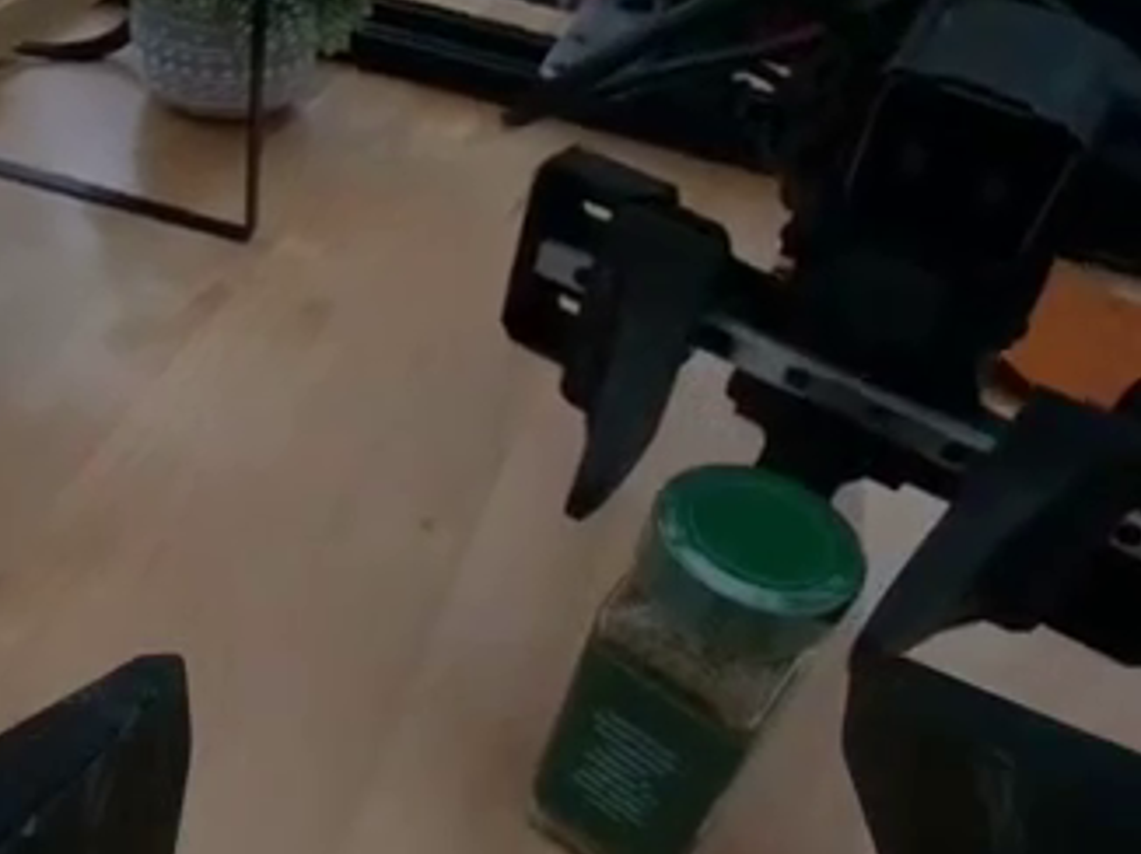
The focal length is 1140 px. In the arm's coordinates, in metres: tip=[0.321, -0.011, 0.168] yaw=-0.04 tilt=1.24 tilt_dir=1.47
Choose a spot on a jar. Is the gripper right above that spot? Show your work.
Jar: pixel (694, 680)
Where the gripper would land: below the image
Offset right in the image ≈ 0.062 m
Offset up in the image ≈ 0.089 m
Image right, in the arm's axes = (cos(yaw), sin(yaw)) = (cos(-0.04), sin(-0.04)) = (0.999, -0.040)
Image up, in the arm's axes = (-sin(yaw), cos(yaw)) = (0.040, 0.999)
Move = offset right × image right + offset up × image up = 0.062 × (0.999, -0.040) + 0.089 × (0.040, 0.999) = (0.065, 0.086) m
New position = tip + move = (0.321, -0.011) + (0.065, 0.086) = (0.386, 0.075) m
Length of the move = √(0.065² + 0.086²) = 0.108 m
Lined up (within 0.02 m)? 0.108 ≥ 0.02, so no
